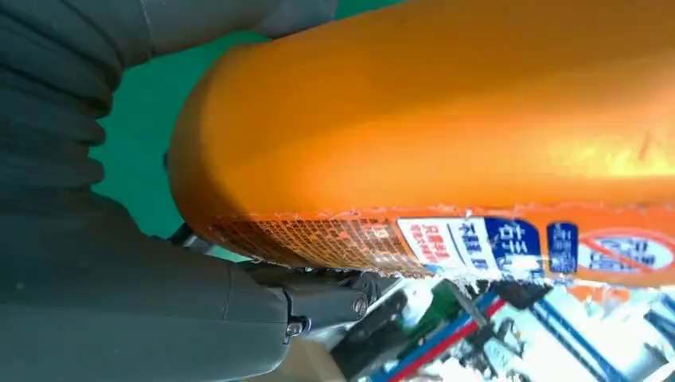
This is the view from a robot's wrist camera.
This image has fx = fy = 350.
Input: Work out how far the spot at pixel (438, 297) is from the camera's viewpoint. Use m. Roughly is fine. Number only.
Output: 2.4
